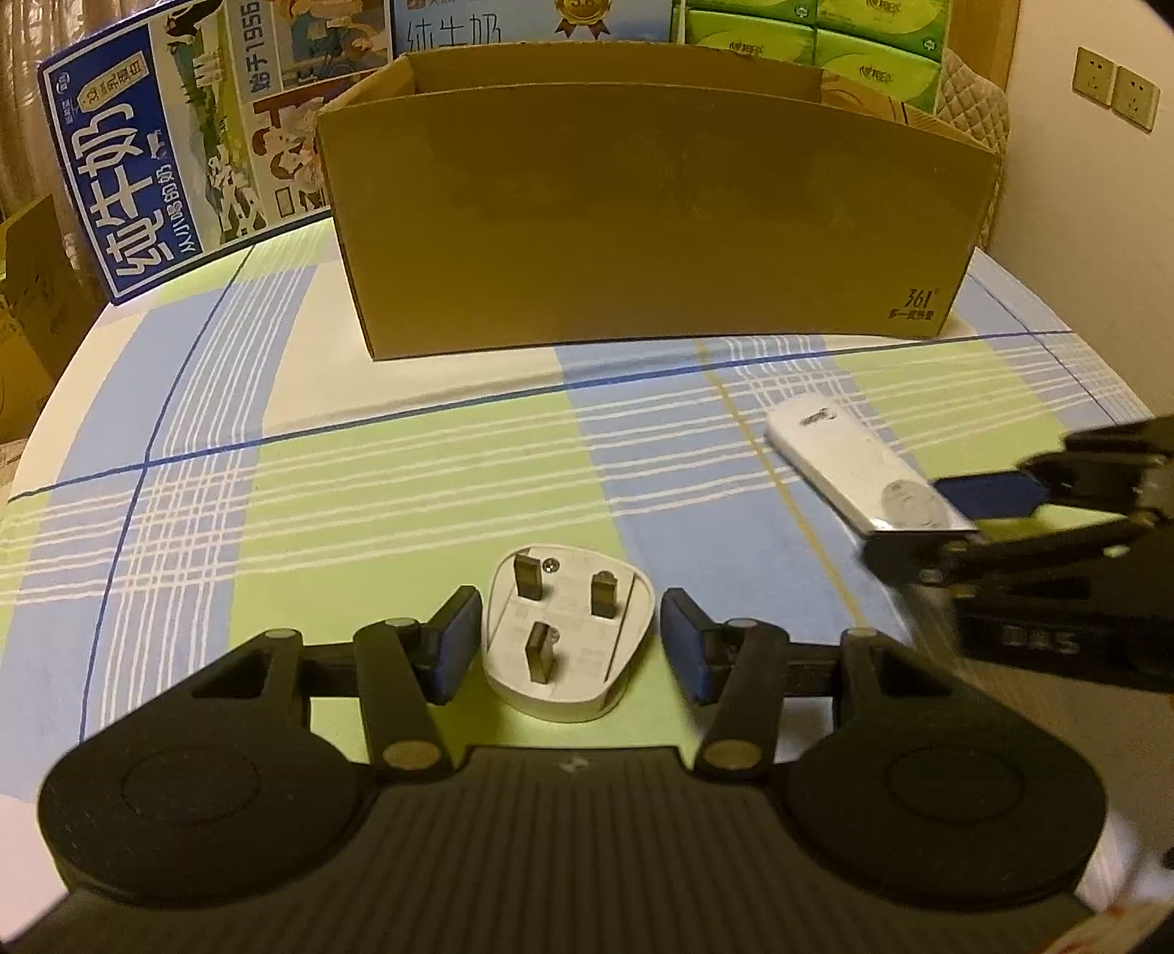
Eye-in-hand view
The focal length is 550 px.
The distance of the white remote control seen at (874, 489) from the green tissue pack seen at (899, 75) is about 460 mm.
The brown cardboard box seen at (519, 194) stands 126 mm high.
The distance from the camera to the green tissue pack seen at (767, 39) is 382 mm.
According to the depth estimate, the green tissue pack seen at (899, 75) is 350 mm from the camera.
